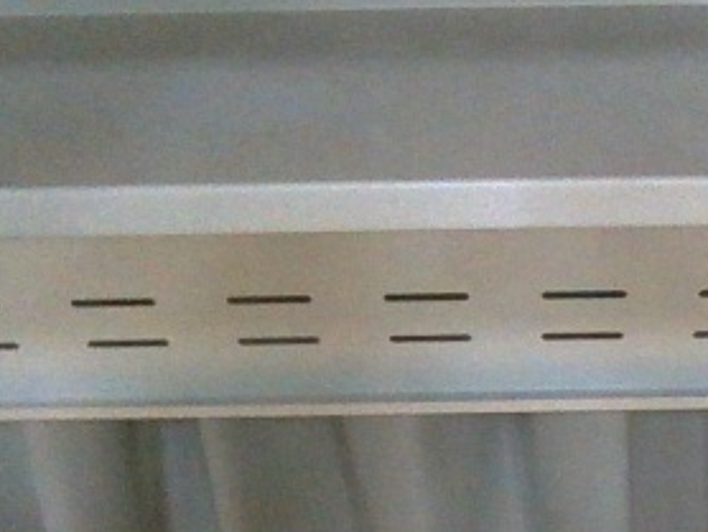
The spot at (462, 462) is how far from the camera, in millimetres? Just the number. 713
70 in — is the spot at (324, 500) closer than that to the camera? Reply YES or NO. YES
